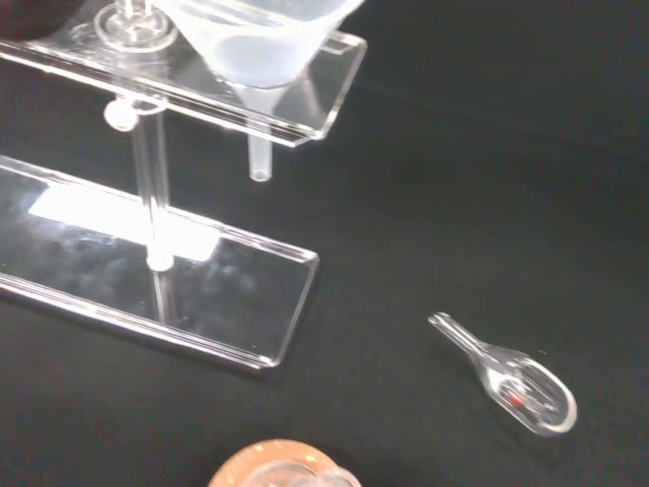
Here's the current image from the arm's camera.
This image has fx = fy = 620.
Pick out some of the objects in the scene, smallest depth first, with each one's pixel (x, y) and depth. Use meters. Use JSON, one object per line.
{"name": "orange round object", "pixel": [242, 465], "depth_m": 0.320}
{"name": "clear acrylic stand", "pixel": [141, 264], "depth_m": 0.423}

